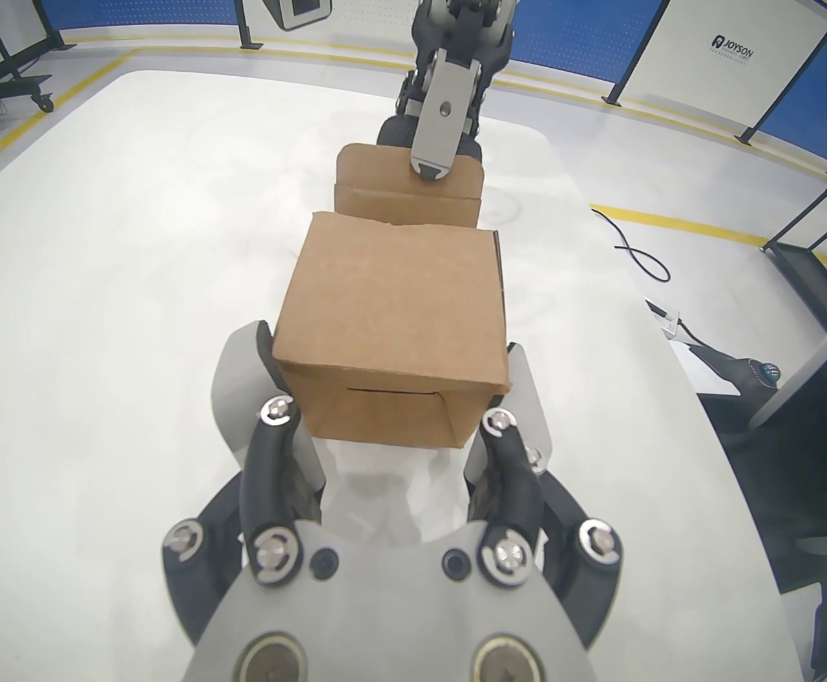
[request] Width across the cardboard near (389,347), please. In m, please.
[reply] 0.080 m
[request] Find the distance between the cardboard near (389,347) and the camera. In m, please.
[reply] 0.104 m
